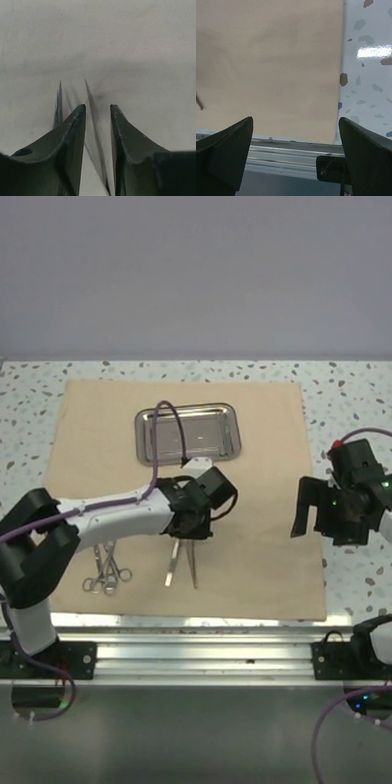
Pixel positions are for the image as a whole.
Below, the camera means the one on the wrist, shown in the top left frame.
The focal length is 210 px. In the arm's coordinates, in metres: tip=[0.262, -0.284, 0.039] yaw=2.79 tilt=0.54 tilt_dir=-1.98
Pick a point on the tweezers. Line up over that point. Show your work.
Tweezers: pixel (90, 104)
Spot straight below the gripper: (98, 96)
Offset right in the image ≈ -0.007 m
Offset up in the image ≈ -0.008 m
Image right, in the arm's axes = (cos(yaw), sin(yaw)) = (cos(2.79), sin(2.79)) = (-0.939, 0.344)
Image up, in the arm's axes = (-sin(yaw), cos(yaw)) = (-0.344, -0.939)
Move = offset right × image right + offset up × image up = -0.007 × (-0.939, 0.344) + (-0.008) × (-0.344, -0.939) = (0.009, 0.005) m
New position = tip + move = (0.262, -0.284) + (0.009, 0.005) = (0.271, -0.279) m
Distance to move = √(0.009² + 0.005²) = 0.010 m
Lined up before moving (within 0.02 m)? 0.010 < 0.02, so yes
